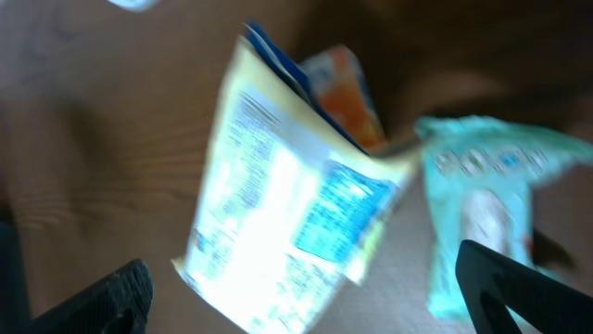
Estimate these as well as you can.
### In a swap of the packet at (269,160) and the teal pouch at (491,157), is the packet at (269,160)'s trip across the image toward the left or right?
right

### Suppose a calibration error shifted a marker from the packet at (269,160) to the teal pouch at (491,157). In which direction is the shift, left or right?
right

